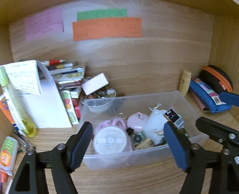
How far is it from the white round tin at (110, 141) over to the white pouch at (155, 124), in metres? 0.106 m
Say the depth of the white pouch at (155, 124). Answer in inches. 9.4 in
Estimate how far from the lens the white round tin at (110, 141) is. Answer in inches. 7.7 in
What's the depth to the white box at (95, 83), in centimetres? 30.7 cm
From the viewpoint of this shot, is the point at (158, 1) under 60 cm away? Yes
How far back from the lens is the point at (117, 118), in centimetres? 27.0 cm
